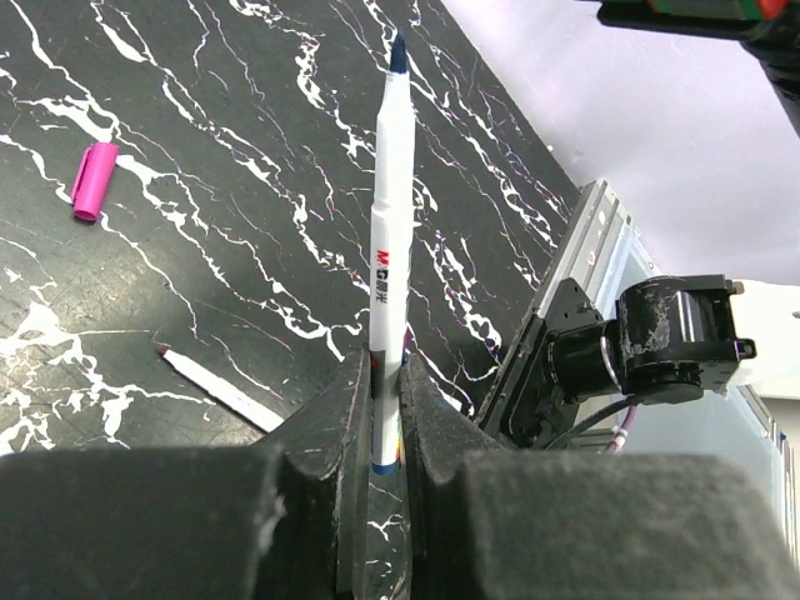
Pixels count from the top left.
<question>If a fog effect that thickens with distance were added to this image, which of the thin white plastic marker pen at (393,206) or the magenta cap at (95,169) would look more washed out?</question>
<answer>the magenta cap</answer>
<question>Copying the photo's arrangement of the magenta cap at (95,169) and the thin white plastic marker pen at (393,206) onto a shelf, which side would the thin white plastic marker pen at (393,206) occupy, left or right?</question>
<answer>right</answer>
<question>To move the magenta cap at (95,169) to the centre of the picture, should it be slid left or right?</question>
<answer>right</answer>
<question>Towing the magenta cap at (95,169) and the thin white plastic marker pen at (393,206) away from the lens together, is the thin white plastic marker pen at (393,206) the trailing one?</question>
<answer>yes</answer>
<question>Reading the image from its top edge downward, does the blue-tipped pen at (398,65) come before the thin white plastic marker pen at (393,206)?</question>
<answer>yes</answer>
